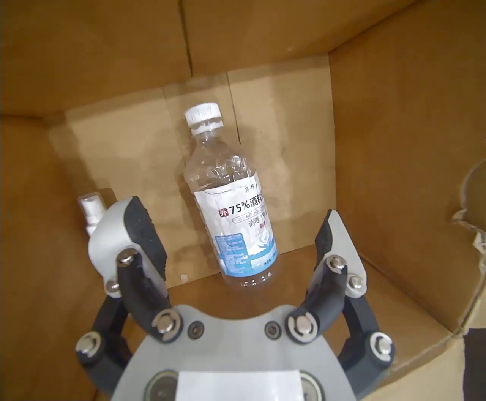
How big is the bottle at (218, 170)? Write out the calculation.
True size ≈ 17.8 cm
Edges: (193, 107), (262, 281)
Apparent size = √((262 - 193)² + (281 - 107)²) = 187 px
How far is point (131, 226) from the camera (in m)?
0.089
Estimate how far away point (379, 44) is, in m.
0.131
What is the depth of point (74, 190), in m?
0.178
